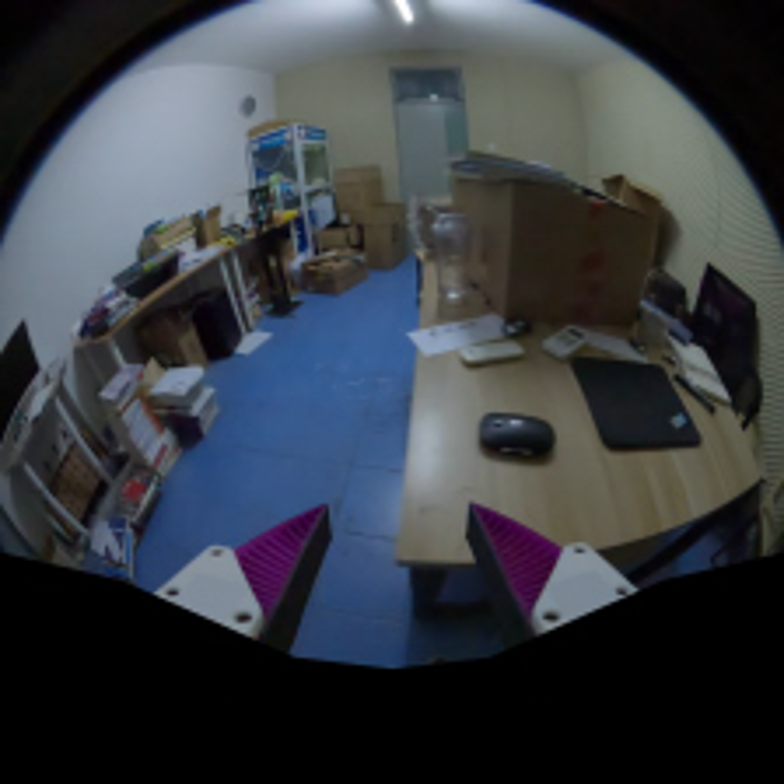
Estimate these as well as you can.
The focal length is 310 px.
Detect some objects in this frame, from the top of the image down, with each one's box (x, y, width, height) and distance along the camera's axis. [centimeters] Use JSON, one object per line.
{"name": "large cardboard box", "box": [332, 164, 53, 60], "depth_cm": 274.5}
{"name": "large cardboard box", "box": [452, 175, 199, 151], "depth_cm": 51.6}
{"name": "large cardboard box", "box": [357, 203, 49, 67], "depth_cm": 292.9}
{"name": "clear plastic jar", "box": [434, 214, 38, 87], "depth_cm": 58.9}
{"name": "large cardboard box", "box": [301, 252, 67, 42], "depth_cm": 258.5}
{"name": "large cardboard box", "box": [136, 308, 74, 60], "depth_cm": 157.8}
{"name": "white paper sheet", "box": [410, 315, 94, 42], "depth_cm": 57.8}
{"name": "white calculator", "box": [542, 326, 46, 34], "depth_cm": 52.1}
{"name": "white paper sheet", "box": [581, 326, 67, 38], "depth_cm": 54.8}
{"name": "white paper sheet", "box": [234, 332, 39, 22], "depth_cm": 218.8}
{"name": "black mouse pad", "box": [570, 357, 130, 91], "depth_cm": 39.6}
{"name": "stack of books", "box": [150, 368, 70, 73], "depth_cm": 132.4}
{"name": "black computer mouse", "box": [480, 413, 76, 45], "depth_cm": 36.1}

